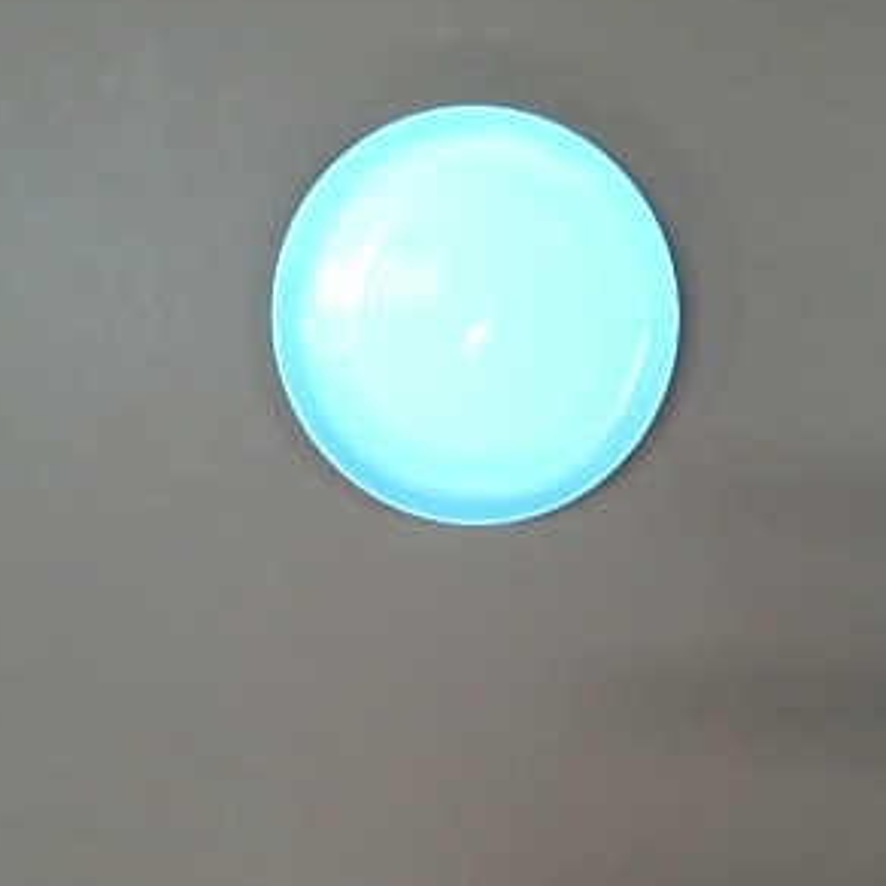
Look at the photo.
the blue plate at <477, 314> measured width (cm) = 18
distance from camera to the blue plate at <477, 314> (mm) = 546
